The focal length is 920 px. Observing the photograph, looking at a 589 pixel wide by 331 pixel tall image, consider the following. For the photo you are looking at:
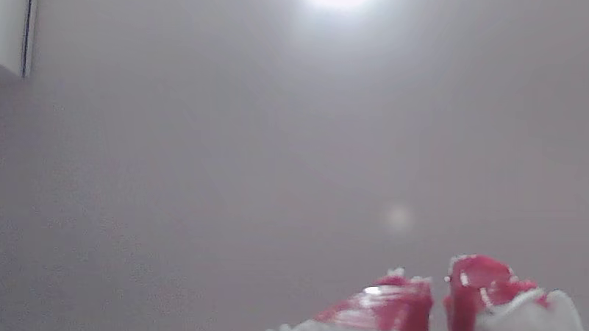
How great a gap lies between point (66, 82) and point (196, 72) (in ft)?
0.874

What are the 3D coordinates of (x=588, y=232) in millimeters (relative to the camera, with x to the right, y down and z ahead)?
(525, 125, 1568)

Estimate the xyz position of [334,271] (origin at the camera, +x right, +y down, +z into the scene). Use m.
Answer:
(0.070, 0.190, 1.613)

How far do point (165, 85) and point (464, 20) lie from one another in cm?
57.1

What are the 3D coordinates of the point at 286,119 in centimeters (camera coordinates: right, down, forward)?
(-1.5, -8.4, 165.9)

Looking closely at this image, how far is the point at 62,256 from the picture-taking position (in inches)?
66.08

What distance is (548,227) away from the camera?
1578mm

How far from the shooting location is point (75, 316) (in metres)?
1.661

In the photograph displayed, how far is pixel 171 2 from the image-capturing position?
1.714 m

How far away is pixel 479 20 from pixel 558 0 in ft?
0.515

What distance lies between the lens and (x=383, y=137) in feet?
5.362

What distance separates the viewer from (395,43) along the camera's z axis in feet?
5.423

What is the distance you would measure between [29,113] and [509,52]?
0.933 metres

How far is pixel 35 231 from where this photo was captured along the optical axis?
1.691 meters

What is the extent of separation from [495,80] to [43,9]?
89.7 centimetres

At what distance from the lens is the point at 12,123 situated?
1725 millimetres

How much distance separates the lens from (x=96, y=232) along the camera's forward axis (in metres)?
1.676

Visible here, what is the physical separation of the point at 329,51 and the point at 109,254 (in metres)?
0.561
